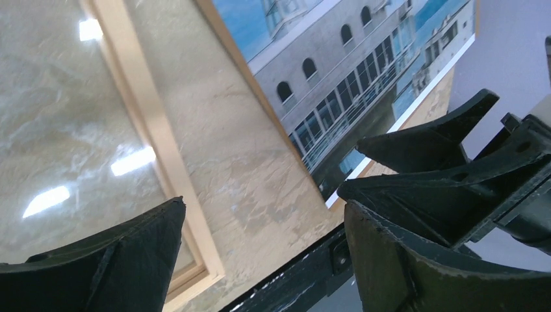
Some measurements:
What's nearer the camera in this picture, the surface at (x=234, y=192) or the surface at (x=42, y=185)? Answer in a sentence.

The nearer one is the surface at (x=42, y=185).

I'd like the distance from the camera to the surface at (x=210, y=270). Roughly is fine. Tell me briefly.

Roughly 26 centimeters.

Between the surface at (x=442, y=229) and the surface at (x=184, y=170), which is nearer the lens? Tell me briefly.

The surface at (x=442, y=229).

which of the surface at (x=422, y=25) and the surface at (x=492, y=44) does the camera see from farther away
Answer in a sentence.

The more distant is the surface at (x=492, y=44).

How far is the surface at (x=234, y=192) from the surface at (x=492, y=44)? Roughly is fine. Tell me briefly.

approx 52 centimeters

